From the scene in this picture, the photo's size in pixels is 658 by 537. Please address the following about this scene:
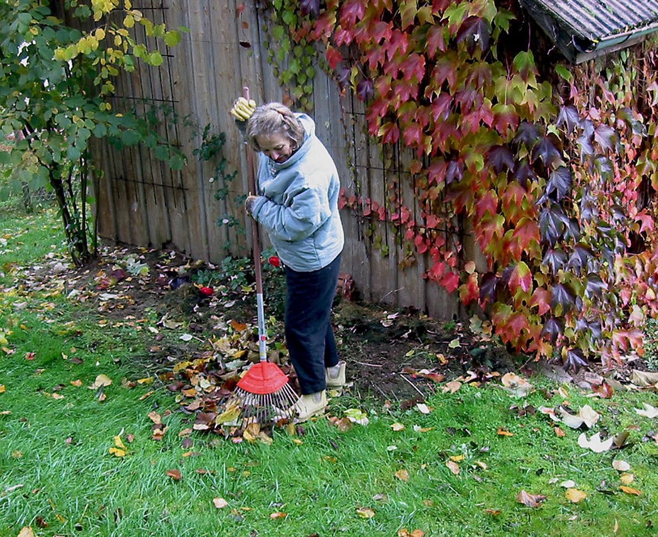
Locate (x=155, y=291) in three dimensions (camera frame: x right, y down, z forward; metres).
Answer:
(-1.40, 0.18, 5.86)

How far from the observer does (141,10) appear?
6070 mm

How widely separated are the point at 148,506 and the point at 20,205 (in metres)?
7.96

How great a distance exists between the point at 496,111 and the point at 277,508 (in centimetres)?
224

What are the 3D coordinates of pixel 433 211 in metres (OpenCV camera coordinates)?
(0.65, -0.36, 4.55)

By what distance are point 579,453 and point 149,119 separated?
4.32 metres

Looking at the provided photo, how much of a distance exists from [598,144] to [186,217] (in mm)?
3627

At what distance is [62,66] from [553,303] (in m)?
3.98

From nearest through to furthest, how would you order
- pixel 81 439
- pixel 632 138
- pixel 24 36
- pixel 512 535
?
pixel 512 535, pixel 81 439, pixel 632 138, pixel 24 36

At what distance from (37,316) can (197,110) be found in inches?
80.6

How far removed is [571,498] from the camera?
3.12 metres

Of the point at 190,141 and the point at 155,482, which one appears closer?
the point at 155,482

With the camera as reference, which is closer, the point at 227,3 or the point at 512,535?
the point at 512,535

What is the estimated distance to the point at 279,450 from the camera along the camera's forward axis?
3582mm

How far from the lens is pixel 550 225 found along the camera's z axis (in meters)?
3.91

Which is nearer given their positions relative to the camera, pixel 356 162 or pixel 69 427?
pixel 69 427

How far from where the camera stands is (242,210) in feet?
19.2

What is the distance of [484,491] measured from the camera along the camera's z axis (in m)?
3.21

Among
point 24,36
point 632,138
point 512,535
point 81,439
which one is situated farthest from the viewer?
point 24,36

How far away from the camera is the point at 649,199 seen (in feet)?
16.1

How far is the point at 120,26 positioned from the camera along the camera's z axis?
6277mm

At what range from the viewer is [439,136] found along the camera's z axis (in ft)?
13.5

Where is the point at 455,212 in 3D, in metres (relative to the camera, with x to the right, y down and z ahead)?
(0.75, -0.33, 4.30)
